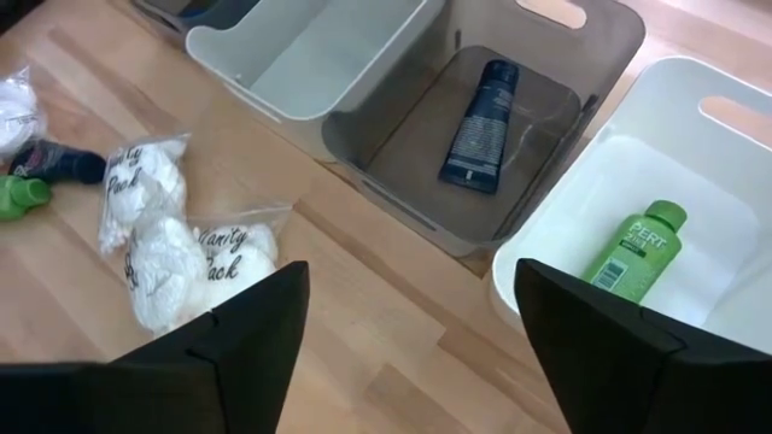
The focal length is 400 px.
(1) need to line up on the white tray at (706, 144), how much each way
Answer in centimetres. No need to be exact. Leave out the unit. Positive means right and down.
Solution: [21, -1]
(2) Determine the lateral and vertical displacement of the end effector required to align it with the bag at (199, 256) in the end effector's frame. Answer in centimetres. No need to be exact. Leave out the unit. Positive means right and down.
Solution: [-14, 7]
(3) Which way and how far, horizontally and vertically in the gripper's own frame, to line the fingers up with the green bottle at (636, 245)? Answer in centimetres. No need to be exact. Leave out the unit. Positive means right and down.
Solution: [15, 5]
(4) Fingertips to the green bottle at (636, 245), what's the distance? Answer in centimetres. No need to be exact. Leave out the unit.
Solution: 21
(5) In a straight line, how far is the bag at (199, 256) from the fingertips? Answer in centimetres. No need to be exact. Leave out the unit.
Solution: 21
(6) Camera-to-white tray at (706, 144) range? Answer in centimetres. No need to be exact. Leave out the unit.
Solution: 27
